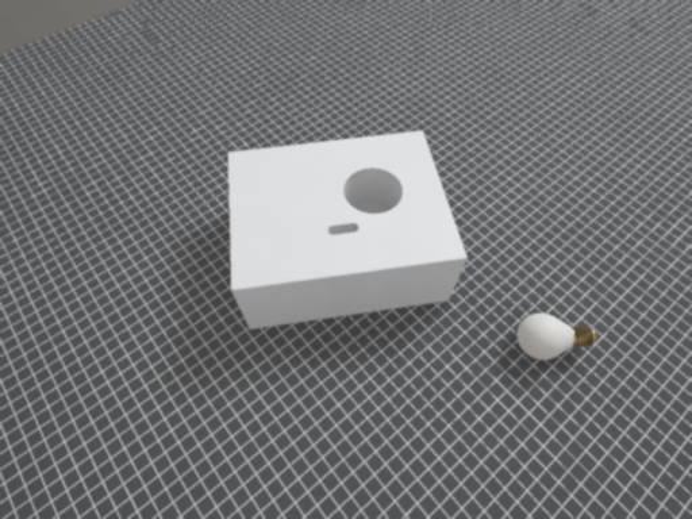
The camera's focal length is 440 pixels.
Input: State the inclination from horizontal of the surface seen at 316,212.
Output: about 0°
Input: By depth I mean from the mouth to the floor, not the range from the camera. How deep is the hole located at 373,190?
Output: about 3.5 centimeters
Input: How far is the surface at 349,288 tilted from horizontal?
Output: about 90°
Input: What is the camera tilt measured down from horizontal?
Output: about 59°
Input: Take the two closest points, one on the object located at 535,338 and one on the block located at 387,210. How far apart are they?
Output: about 4.9 centimeters
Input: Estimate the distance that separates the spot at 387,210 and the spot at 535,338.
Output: about 13.5 centimeters
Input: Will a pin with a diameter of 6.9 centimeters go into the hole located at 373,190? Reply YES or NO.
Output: NO
